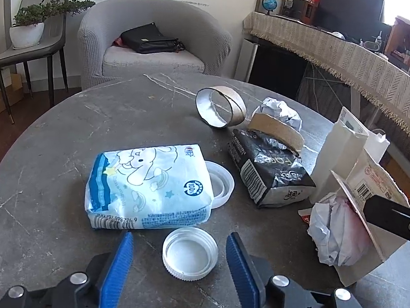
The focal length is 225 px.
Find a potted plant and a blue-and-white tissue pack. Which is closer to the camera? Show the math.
Potted plant: at (29, 32), depth ≈ 82.6 cm
Blue-and-white tissue pack: at (148, 186), depth ≈ 12.8 cm
Depths: 12.8 < 82.6
Closer to the camera: blue-and-white tissue pack
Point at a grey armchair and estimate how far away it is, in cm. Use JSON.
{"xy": [156, 62], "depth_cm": 90.7}
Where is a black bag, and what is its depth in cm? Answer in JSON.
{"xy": [271, 174], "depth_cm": 15.3}
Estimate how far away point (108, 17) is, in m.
0.938
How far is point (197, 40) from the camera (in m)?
1.003
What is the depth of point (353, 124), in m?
0.134
